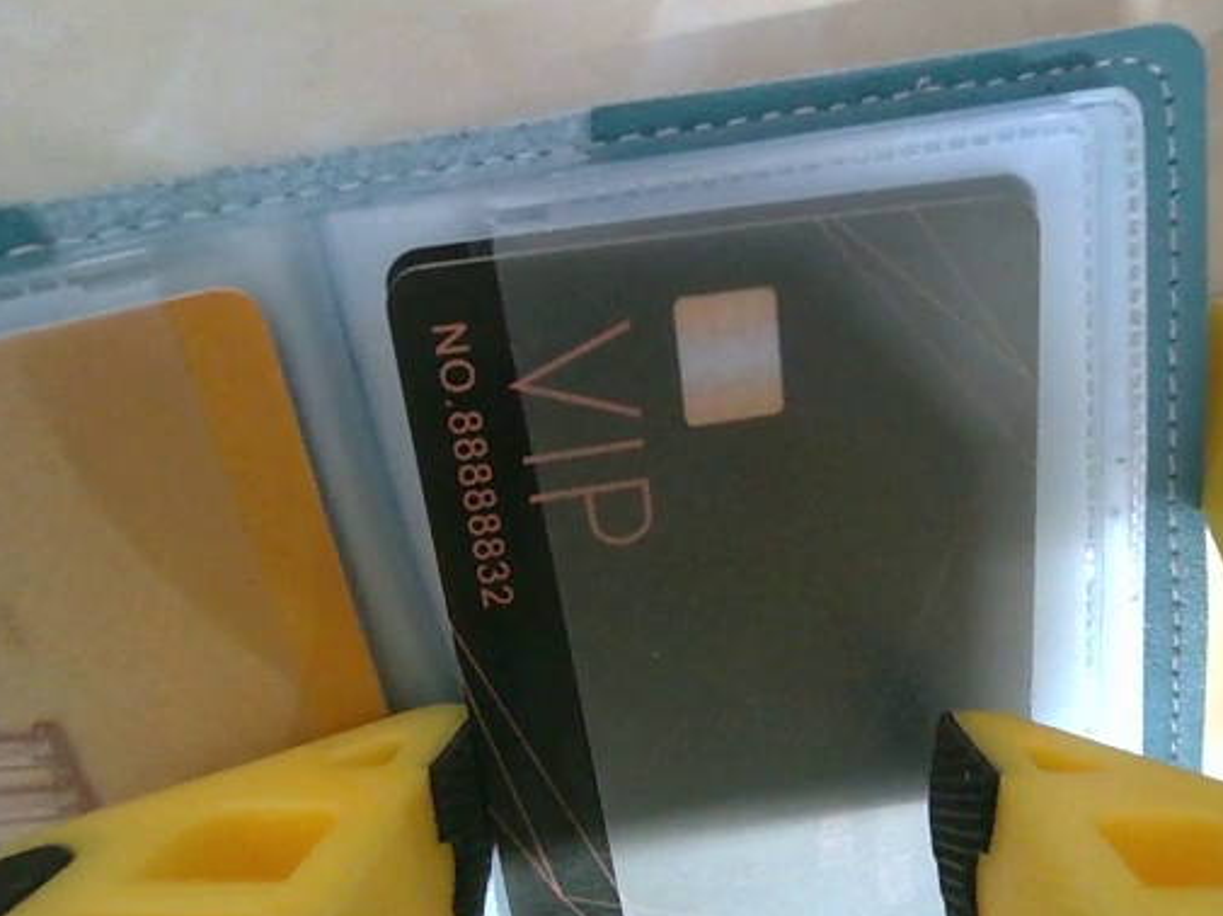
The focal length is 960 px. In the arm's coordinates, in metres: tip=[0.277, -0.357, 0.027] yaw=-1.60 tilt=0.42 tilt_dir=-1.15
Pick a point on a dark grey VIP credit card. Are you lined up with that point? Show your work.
Dark grey VIP credit card: pixel (776, 546)
Going straight down, the gripper lands at: (718, 753)
Offset right in the image ≈ 0.004 m
Offset up in the image ≈ 0.022 m
Image right, in the arm's axes = (cos(yaw), sin(yaw)) = (cos(-1.60), sin(-1.60)) = (-0.029, -1.000)
Image up, in the arm's axes = (-sin(yaw), cos(yaw)) = (1.000, -0.029)
Move = offset right × image right + offset up × image up = 0.004 × (-0.029, -1.000) + 0.022 × (1.000, -0.029) = (0.022, -0.005) m
Target = tip + move = (0.277, -0.357) + (0.022, -0.005) = (0.299, -0.362) m
Length of the move = √(0.022² + (-0.005)²) = 0.023 m
Lined up (within 0.02 m)? 0.023 ≥ 0.02, so no
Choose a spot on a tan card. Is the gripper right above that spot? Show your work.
Tan card: pixel (122, 546)
Going straight down, the gripper lands at: (718, 753)
Offset right in the image ≈ -0.049 m
Offset up in the image ≈ 0.028 m
Image right, in the arm's axes = (cos(yaw), sin(yaw)) = (cos(-1.60), sin(-1.60)) = (-0.029, -1.000)
Image up, in the arm's axes = (-sin(yaw), cos(yaw)) = (1.000, -0.029)
Move = offset right × image right + offset up × image up = -0.049 × (-0.029, -1.000) + 0.028 × (1.000, -0.029) = (0.029, 0.048) m
Target = tip + move = (0.277, -0.357) + (0.029, 0.048) = (0.306, -0.309) m
Length of the move = √(0.029² + 0.048²) = 0.056 m
Lined up (within 0.02 m)? 0.056 ≥ 0.02, so no
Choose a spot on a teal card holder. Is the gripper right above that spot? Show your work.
Teal card holder: pixel (1151, 301)
Going straight down, the gripper lands at: (718, 753)
Offset right in the image ≈ 0.045 m
Offset up in the image ≈ 0.042 m
Image right, in the arm's axes = (cos(yaw), sin(yaw)) = (cos(-1.60), sin(-1.60)) = (-0.029, -1.000)
Image up, in the arm's axes = (-sin(yaw), cos(yaw)) = (1.000, -0.029)
Move = offset right × image right + offset up × image up = 0.045 × (-0.029, -1.000) + 0.042 × (1.000, -0.029) = (0.041, -0.046) m
Target = tip + move = (0.277, -0.357) + (0.041, -0.046) = (0.318, -0.403) m
Length of the move = √(0.041² + (-0.046)²) = 0.062 m
Lined up (within 0.02 m)? 0.062 ≥ 0.02, so no
